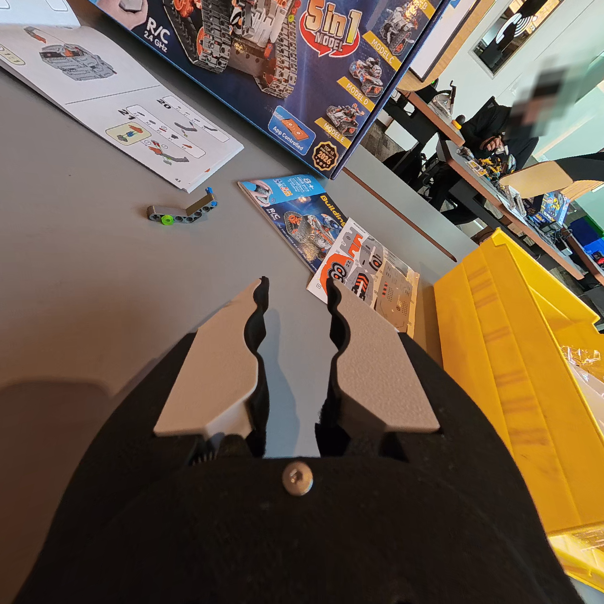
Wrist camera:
Query: Is the grey table @ (98, 277) nearer to the camera than the blue box @ (277, 65), or the other way round? Format: JSON
Result: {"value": "grey table"}
Query: Which is closer to the camera if you compare the small grey angled beam assembly @ (183, 212) and the small booklet @ (300, 219)? Format: JSON
Result: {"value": "small grey angled beam assembly"}
Query: depth of the sticker sheet @ (369, 277)
(Unit: centimetres) Format: JSON
Result: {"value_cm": 29.4}
Query: Is the open instruction booklet @ (114, 108) farther from the camera than point (601, 268)? Format: JSON
Result: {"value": false}
Query: the depth at point (282, 371)? (Unit: centimetres) Format: JSON
Result: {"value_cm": 18.1}
Query: hey which is further back, point (347, 475) or point (602, 296)
Format: JSON
Result: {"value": "point (602, 296)"}
